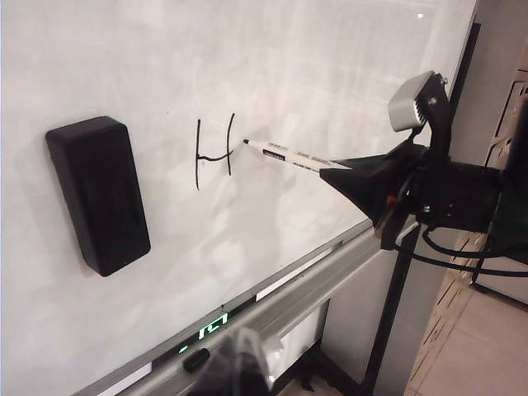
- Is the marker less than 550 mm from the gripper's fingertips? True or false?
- True.
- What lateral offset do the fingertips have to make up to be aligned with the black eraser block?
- Left by 122 mm.
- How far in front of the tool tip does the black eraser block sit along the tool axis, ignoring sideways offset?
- Roughly 183 mm.
